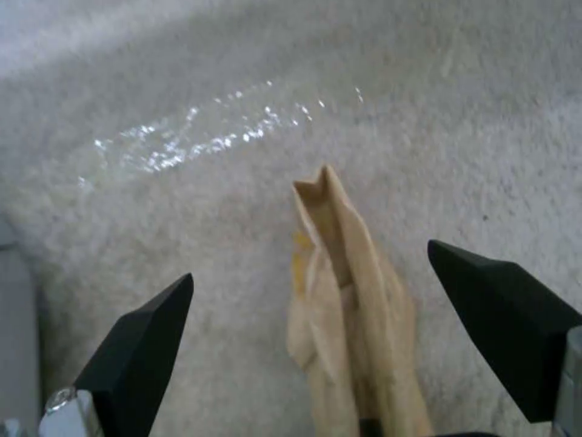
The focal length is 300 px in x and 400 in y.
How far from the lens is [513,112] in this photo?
20.6 centimetres

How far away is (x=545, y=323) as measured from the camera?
0.076 m

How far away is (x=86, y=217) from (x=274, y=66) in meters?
0.173

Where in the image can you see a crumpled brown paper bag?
(349, 315)

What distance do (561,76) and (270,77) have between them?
0.701 ft

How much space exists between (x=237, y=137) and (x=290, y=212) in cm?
6.6

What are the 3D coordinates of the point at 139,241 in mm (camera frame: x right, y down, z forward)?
(-107, 15, 210)

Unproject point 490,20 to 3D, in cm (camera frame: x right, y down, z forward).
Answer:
(16.1, -11.7, 23.7)

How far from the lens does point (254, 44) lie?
265 millimetres

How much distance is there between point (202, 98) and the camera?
0.250m

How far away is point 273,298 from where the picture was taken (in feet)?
0.605

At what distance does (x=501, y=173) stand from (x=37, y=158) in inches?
14.21

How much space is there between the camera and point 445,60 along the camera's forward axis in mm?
229

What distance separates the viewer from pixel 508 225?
179 mm

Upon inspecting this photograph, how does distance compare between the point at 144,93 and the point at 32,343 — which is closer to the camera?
the point at 32,343

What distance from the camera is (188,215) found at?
0.694 ft

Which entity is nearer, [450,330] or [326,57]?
[450,330]
